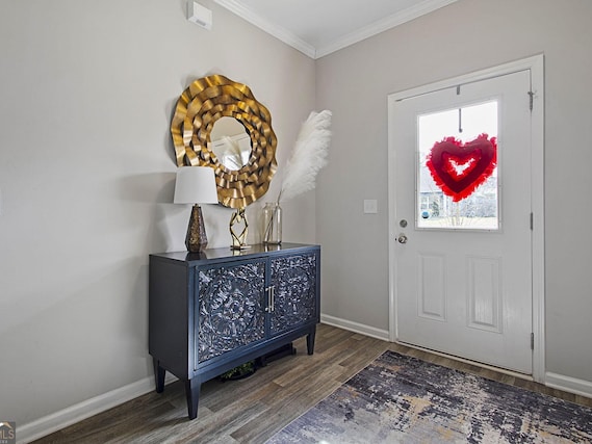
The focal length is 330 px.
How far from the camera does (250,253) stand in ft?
6.70

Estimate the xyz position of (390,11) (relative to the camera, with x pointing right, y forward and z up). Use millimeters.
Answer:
(741, 2622, 1656)

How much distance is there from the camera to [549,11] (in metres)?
2.08

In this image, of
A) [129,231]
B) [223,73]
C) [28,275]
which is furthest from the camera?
[223,73]

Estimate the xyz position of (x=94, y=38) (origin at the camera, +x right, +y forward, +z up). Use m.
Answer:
(-1.09, 1.72, 0.99)

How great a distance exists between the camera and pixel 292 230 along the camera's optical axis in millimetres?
3044

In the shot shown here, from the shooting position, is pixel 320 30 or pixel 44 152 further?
pixel 320 30

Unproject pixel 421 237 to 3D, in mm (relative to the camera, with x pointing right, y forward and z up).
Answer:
(979, 2611, -123)

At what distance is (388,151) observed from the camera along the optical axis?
9.01ft

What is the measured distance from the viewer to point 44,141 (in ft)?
5.11

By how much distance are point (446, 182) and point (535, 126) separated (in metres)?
0.60

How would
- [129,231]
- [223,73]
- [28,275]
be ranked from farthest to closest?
[223,73]
[129,231]
[28,275]

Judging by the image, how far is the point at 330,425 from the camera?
1.67 m

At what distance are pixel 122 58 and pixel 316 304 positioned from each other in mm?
2058

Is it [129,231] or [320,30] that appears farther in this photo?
[320,30]

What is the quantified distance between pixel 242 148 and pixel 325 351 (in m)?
1.71

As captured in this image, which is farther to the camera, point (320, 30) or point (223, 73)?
point (320, 30)

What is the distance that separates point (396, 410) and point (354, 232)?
1.50 meters

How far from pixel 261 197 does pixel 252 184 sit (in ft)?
0.51

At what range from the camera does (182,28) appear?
2.12 metres

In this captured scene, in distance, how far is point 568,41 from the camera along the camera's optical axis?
2031mm

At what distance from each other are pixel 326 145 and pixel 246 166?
0.89m

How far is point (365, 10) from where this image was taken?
260 cm
